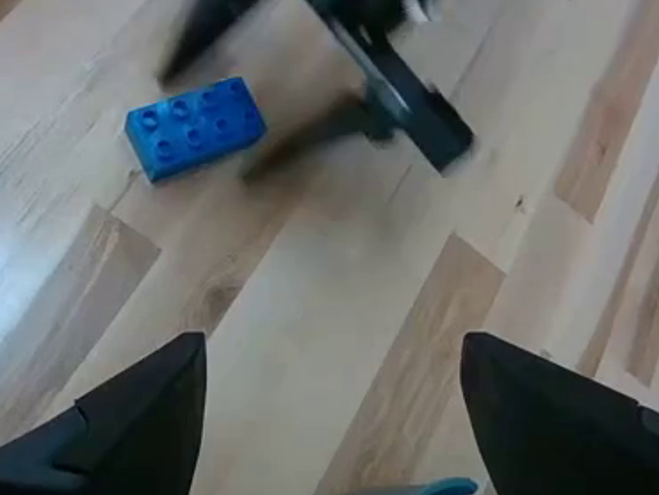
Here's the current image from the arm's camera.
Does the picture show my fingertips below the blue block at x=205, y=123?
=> Yes.
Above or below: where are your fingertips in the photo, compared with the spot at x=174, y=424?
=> The fingertips appear above the spot at x=174, y=424 in the photo.
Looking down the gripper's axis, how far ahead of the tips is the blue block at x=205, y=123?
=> Roughly 19.6 centimetres ahead of the tips.
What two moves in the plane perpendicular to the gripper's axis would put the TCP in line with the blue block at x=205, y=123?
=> It's 4.6 centimetres to the left and 2.2 centimetres up.
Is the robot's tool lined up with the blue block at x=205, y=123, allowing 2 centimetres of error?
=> no
